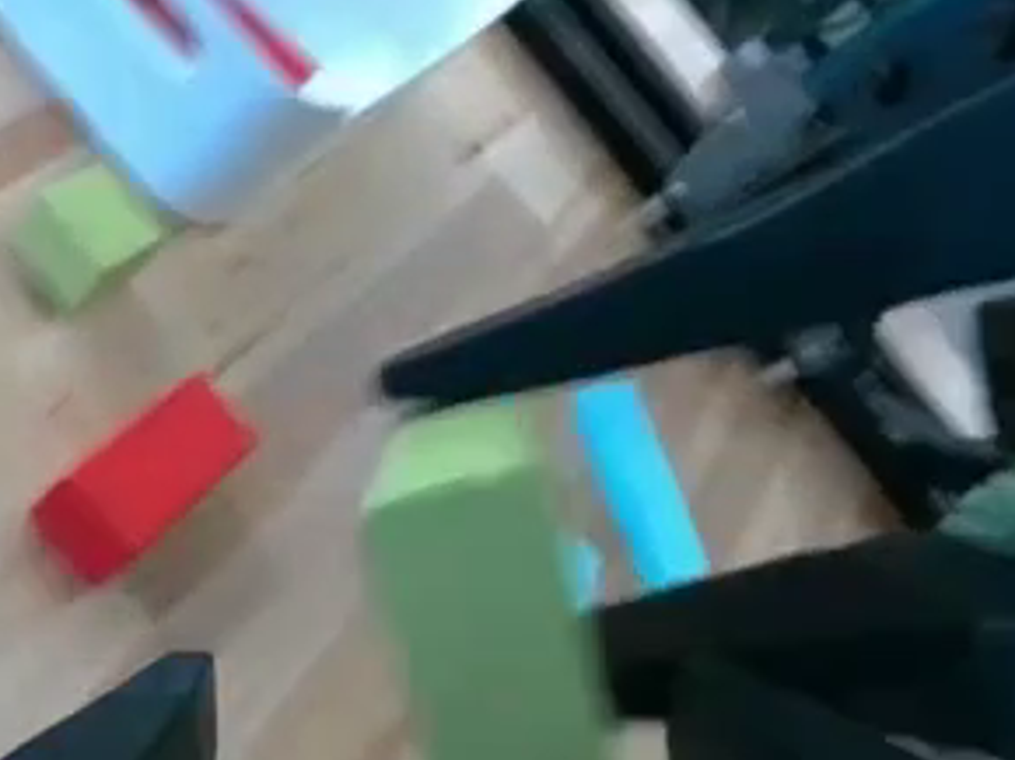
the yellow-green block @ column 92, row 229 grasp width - 41 millimeters
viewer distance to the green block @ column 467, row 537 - 104 millimeters
